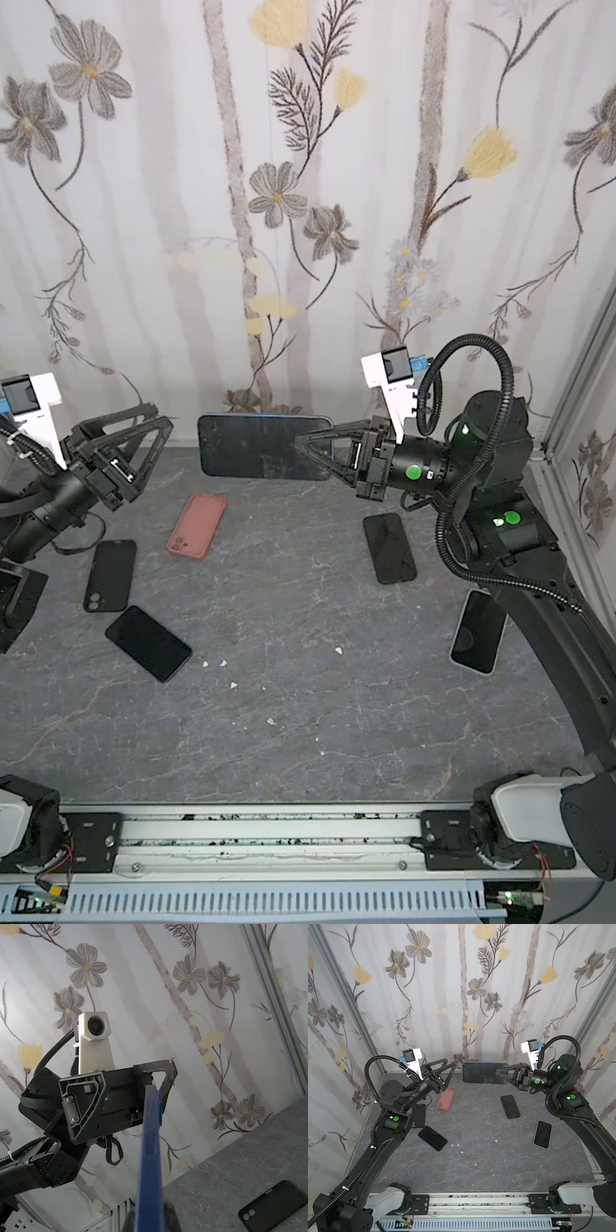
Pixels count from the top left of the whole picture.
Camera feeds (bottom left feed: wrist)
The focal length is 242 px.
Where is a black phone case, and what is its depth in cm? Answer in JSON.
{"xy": [274, 1207], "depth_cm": 56.7}
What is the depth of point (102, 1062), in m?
0.312
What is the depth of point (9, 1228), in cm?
45.9
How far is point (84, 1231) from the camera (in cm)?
86.1
